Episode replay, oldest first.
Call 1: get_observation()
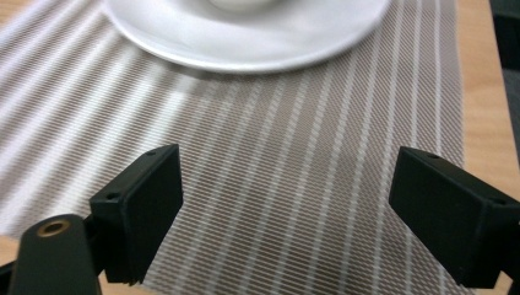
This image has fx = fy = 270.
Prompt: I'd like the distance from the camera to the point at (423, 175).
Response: roughly 8 centimeters

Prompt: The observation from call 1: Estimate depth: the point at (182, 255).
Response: roughly 11 centimeters

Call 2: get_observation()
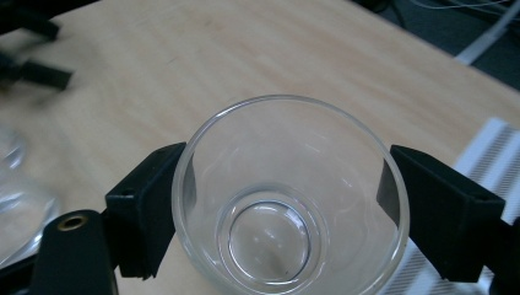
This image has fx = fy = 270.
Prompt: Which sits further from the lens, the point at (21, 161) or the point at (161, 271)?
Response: the point at (21, 161)

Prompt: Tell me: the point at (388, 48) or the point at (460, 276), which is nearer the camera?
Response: the point at (460, 276)

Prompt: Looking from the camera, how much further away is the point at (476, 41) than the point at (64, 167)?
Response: roughly 107 centimeters

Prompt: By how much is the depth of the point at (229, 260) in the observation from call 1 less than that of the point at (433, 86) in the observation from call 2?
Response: 20 centimeters

